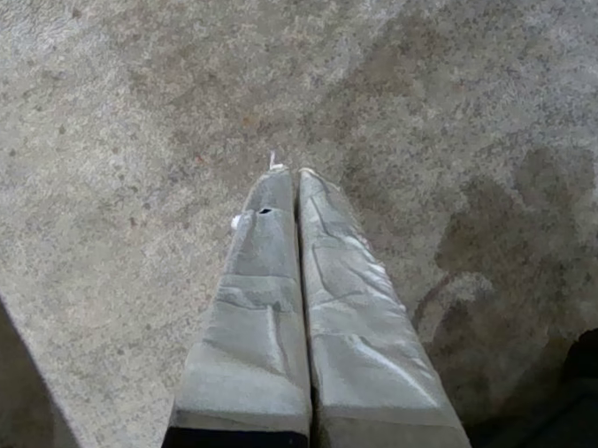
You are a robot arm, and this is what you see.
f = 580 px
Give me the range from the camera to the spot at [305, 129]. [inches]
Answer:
Approx. 21.6 in.
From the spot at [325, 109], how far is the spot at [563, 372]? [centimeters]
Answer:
Approx. 32.9 cm.
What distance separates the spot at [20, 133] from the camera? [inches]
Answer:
Approx. 20.6 in.
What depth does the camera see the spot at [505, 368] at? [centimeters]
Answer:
Approx. 58.5 cm.
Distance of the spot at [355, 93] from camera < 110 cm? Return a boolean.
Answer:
True
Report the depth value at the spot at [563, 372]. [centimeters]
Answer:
Approx. 55.4 cm.
